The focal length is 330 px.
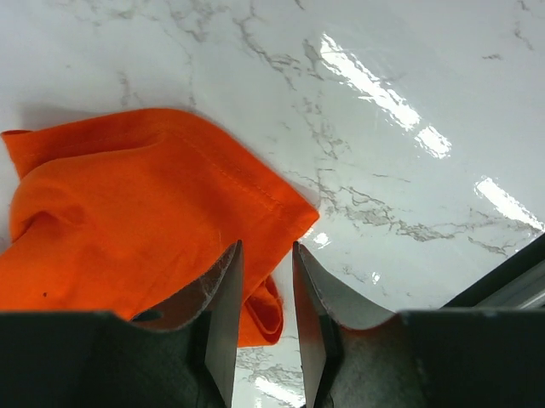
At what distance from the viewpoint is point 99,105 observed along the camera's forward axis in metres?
0.170

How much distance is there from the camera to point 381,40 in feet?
0.494

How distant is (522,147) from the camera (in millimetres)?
171

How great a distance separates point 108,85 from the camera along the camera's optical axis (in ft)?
0.541

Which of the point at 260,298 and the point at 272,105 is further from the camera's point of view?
the point at 260,298

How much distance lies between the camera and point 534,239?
0.196m

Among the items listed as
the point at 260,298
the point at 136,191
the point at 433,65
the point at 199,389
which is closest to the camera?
the point at 199,389

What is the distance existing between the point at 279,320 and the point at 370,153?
119 millimetres

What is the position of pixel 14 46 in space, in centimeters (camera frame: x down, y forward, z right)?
(-7.6, 15.8, -12.3)

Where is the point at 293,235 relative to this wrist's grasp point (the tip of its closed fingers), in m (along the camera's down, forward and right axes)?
(-0.003, 0.045, 0.015)

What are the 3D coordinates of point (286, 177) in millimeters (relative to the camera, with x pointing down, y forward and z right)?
(-15, 184, 9)

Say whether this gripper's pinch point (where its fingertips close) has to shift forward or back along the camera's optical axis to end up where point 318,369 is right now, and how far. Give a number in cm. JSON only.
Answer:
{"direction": "back", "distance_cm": 8.2}

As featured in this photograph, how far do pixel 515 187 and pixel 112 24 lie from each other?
0.222 meters

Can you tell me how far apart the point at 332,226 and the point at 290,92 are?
0.081m

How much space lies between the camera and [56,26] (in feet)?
0.504

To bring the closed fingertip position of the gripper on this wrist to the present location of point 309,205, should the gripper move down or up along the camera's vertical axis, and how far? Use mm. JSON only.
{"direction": "up", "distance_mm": 20}

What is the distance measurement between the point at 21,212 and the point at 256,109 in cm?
14.0

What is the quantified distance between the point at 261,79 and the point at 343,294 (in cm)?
11.4

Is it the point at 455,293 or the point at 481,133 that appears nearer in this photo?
the point at 481,133

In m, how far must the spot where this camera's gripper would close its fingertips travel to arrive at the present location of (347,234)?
0.070

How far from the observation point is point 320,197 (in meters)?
0.189

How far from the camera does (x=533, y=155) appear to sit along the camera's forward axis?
6.79 inches

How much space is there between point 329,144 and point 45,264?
0.580 ft

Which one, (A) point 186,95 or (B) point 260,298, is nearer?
(A) point 186,95

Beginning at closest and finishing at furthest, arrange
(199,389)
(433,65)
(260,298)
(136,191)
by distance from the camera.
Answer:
1. (199,389)
2. (433,65)
3. (136,191)
4. (260,298)

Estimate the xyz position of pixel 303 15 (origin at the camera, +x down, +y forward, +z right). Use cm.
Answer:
(-8.4, 14.7, 1.5)

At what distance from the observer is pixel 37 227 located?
0.186 metres
